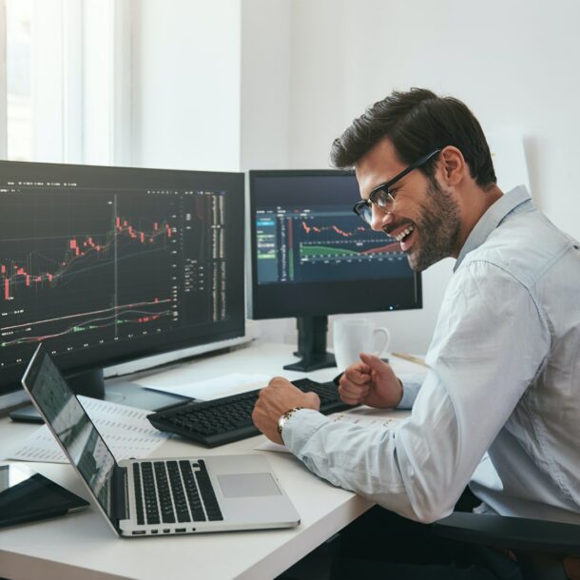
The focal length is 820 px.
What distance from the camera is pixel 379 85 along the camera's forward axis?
98.5 inches

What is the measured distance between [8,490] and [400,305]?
4.09 feet

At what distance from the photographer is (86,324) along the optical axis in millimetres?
1575

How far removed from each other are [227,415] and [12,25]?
1.29 m

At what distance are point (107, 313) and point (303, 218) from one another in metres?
0.62

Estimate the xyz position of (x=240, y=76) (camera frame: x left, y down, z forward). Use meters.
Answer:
(0.14, -0.60, 2.31)

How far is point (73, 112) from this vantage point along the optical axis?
2.34 m

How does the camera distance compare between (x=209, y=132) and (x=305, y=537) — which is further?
(x=209, y=132)

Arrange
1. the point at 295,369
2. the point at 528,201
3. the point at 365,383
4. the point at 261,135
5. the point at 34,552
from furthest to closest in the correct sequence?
the point at 261,135 > the point at 295,369 > the point at 365,383 > the point at 528,201 > the point at 34,552

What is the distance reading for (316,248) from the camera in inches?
81.6

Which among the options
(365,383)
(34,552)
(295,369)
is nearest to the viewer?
(34,552)

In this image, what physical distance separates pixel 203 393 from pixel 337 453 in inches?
23.4

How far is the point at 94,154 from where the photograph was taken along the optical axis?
93.4 inches

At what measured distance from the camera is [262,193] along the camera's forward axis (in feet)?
6.57

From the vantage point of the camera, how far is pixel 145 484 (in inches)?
45.9

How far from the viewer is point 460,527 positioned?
43.7 inches

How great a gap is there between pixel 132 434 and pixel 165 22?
54.8 inches

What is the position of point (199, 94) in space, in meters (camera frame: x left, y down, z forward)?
(0.26, -0.56, 2.36)

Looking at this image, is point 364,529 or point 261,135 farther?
point 261,135

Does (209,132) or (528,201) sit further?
(209,132)

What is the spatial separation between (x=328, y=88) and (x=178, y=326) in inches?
43.8

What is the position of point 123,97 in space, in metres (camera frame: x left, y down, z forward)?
(0.49, -0.56, 2.40)

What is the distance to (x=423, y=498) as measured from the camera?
3.67ft
